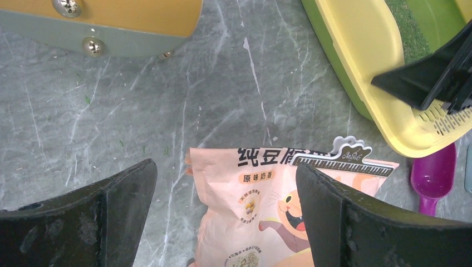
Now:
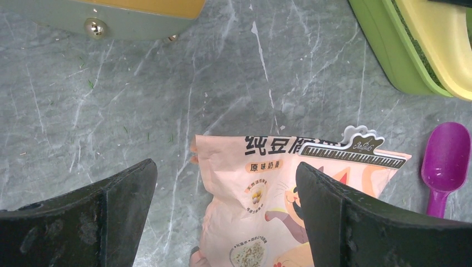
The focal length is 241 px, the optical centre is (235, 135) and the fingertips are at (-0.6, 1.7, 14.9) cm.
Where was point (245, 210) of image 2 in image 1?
[239, 220]
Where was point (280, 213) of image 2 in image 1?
[273, 222]
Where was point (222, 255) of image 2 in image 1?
[218, 266]
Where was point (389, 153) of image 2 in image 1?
[378, 162]
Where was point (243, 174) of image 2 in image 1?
[236, 185]
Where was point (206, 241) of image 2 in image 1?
[201, 252]
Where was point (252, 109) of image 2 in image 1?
[245, 121]
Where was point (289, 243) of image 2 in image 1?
[283, 252]
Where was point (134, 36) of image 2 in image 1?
[130, 54]
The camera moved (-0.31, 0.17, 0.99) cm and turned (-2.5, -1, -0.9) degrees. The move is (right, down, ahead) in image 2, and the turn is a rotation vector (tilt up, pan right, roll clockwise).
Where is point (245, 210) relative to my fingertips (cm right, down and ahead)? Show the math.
Match in image 1: (239, 220)
Lens distortion: small
Corrected for the turn = (239, 220) rotated by (2.5, 1, 0.9) degrees = (242, 208)
Parallax in x = 242 - 245 = -3 px, too small to triangulate
Depth ≈ 25.3 cm
Right of the camera = (x - centre x) × depth / focal length = (245 - 235) × 25.3 / 241 = 1.0 cm
Down from the camera = (y - centre y) × depth / focal length = (210 - 135) × 25.3 / 241 = 7.9 cm
Offset = (right, down, depth) - fingertips = (1.0, 7.9, 25.3) - (-0.6, 1.7, 14.9) = (1.6, 6.2, 10.4) cm
Between the fingers? no
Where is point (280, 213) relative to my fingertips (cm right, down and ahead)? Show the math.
Match in image 1: (273, 222)
Lens distortion: small
Corrected for the turn = (273, 222) rotated by (2.5, 1, 0.9) degrees = (275, 211)
Parallax in x = 275 - 280 = -5 px, too small to triangulate
Depth ≈ 28.9 cm
Right of the camera = (x - centre x) × depth / focal length = (280 - 235) × 28.9 / 241 = 5.4 cm
Down from the camera = (y - centre y) × depth / focal length = (213 - 135) × 28.9 / 241 = 9.4 cm
Offset = (right, down, depth) - fingertips = (5.4, 9.4, 28.9) - (-0.6, 1.7, 14.9) = (6.0, 7.7, 14.0) cm
Between the fingers? no
